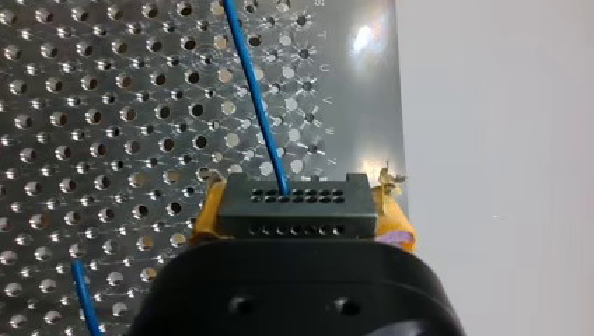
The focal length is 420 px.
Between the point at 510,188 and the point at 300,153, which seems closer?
the point at 300,153

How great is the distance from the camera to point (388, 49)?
27.3 cm

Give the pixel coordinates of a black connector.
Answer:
(293, 203)

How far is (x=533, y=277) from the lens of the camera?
30.8 cm

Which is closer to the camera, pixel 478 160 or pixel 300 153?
pixel 300 153

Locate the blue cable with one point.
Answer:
(255, 105)

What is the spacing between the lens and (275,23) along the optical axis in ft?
0.863

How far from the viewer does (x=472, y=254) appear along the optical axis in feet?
0.990

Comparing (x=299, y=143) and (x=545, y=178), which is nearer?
(x=299, y=143)

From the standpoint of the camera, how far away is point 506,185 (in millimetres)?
298

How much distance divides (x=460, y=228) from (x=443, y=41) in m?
0.130

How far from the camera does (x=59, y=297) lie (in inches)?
10.24

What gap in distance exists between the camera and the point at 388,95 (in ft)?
0.903

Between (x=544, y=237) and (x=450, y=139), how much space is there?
103 mm

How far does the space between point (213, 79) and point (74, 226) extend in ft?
0.406

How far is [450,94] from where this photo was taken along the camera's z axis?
0.944ft

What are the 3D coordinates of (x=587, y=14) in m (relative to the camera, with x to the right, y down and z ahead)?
(0.206, -0.112, 0.295)

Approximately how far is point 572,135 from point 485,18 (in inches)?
4.13

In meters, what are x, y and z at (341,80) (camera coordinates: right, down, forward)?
(0.029, -0.060, 0.271)
